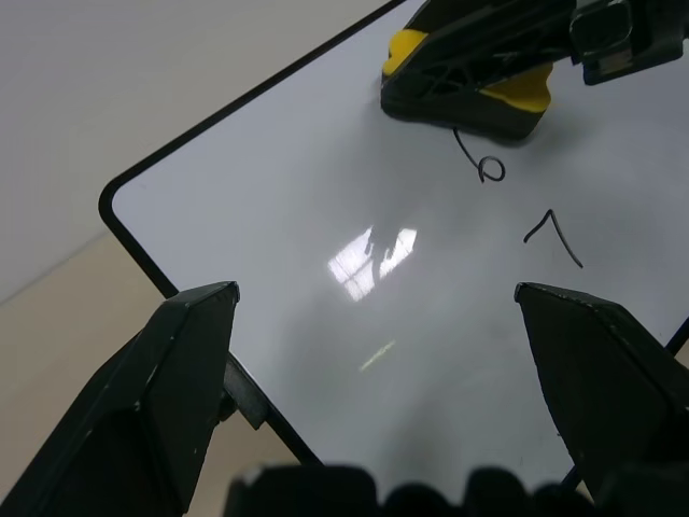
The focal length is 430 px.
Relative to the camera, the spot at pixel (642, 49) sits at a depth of 13.4 centimeters.
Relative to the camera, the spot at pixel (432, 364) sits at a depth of 14.6 centimeters.
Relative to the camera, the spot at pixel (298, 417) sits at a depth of 13.6 centimeters.
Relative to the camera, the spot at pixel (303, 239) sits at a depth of 16.2 centimeters.
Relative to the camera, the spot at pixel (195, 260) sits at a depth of 15.1 centimeters.
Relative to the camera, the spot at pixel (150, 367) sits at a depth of 6.3 centimeters.
